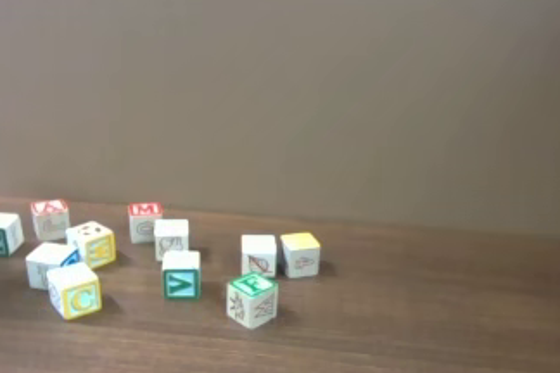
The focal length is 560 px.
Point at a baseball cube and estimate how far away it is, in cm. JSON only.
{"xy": [253, 290], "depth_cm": 43.2}
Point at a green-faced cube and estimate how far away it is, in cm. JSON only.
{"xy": [180, 261], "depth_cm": 47.0}
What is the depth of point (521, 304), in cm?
50.4
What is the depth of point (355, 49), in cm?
56.3
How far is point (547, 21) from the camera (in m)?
0.55
